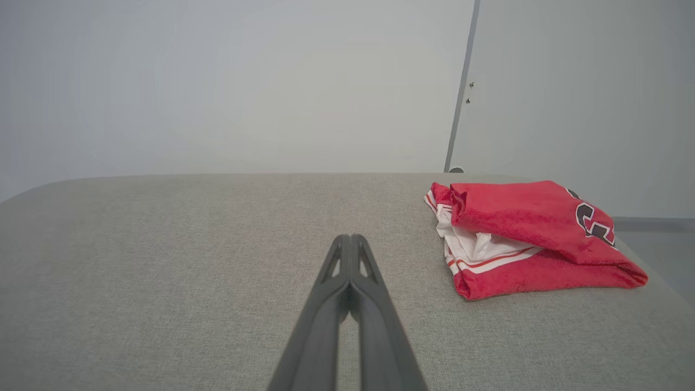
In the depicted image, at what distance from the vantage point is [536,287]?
26.5cm

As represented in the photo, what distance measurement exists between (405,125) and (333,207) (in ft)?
1.25

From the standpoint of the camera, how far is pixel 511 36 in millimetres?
612

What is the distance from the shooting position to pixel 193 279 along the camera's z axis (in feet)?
0.94

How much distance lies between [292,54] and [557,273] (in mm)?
615

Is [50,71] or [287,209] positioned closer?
[287,209]

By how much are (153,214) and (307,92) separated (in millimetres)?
415

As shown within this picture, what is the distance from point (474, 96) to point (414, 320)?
2.100 feet

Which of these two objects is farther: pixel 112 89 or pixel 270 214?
pixel 112 89

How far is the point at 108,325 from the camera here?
24.7cm

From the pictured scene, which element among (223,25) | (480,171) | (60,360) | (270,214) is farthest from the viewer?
(480,171)

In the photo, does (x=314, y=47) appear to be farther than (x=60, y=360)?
Yes

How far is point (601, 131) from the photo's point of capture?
0.71 m

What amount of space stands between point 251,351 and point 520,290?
262mm

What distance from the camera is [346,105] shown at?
0.65 m

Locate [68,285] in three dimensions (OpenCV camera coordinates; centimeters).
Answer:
(-30.8, 10.0, 28.4)

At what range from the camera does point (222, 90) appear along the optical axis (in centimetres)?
63.6

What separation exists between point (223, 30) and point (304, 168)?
361 millimetres

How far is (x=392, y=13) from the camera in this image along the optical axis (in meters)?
0.55

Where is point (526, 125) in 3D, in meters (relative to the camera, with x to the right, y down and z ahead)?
(0.490, -0.190, 0.717)

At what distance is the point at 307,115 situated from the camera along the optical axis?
66.5 cm

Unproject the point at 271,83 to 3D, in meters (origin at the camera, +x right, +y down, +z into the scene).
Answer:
(-0.176, -0.265, 0.628)

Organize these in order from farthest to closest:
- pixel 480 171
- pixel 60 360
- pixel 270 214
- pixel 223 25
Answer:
pixel 480 171, pixel 223 25, pixel 270 214, pixel 60 360
